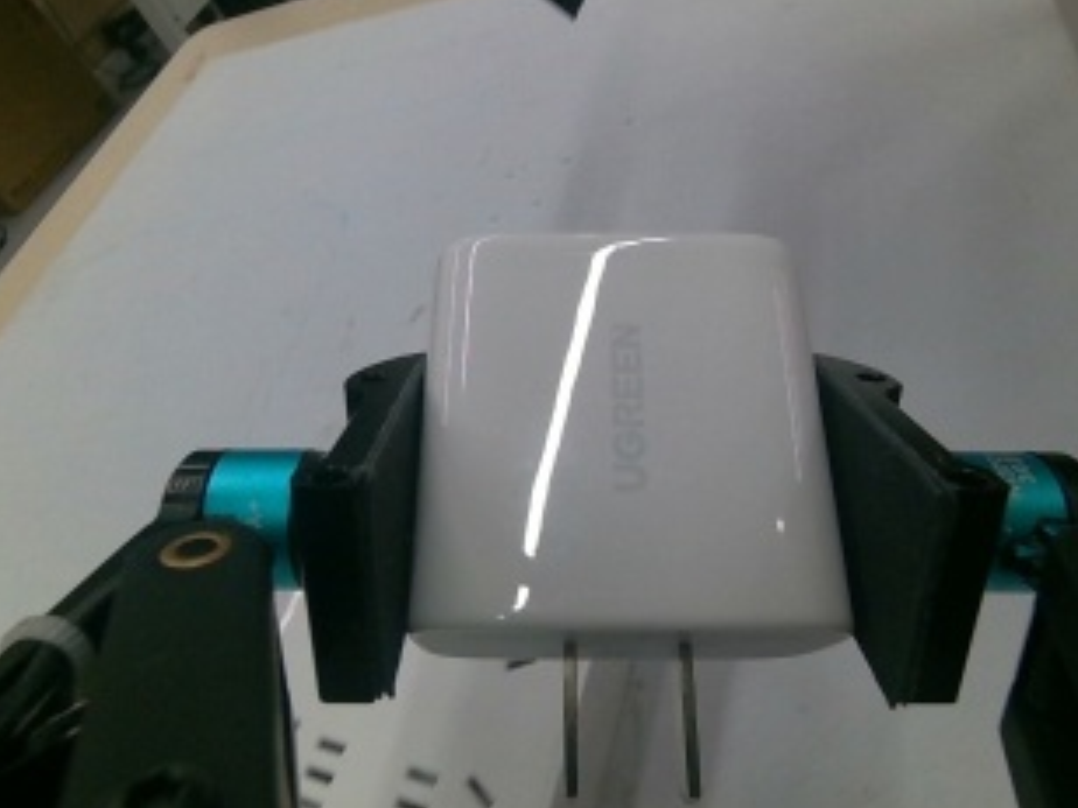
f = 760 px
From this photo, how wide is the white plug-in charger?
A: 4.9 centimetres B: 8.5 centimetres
A
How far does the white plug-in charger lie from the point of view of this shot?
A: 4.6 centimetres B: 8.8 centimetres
B
